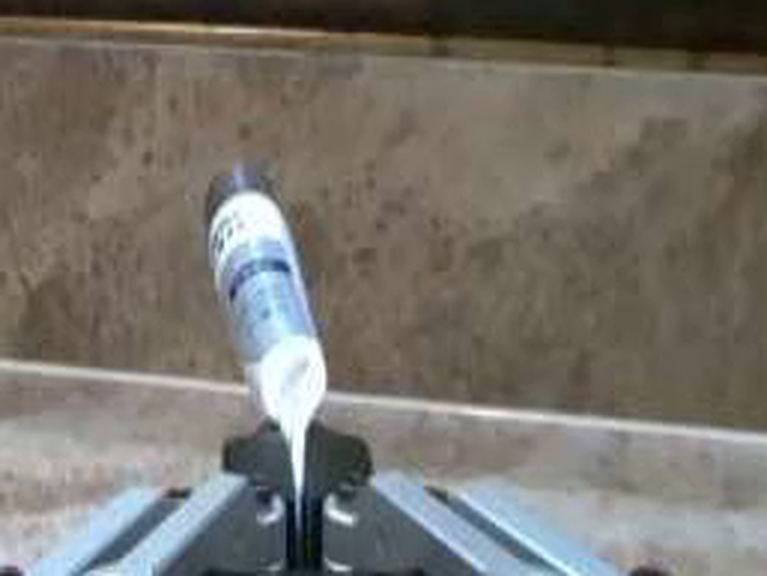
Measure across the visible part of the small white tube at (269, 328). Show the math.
Actual span: about 1.9 cm
Edges: (234, 337), (312, 318)
Apparent span = sqrt((312 - 234)^2 + (337 - 318)^2) = 80 px
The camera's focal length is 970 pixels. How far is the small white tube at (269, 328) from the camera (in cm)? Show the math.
Distance = focal length * actual span / apparent span = 970 * 1.9 / 80 = 23.0 cm
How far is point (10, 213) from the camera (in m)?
0.466
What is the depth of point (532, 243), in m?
0.434
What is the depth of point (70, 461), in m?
0.412
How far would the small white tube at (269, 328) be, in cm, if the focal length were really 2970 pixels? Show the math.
Distance = focal length * actual span / apparent span = 2970 * 1.9 / 80 = 70.5 cm
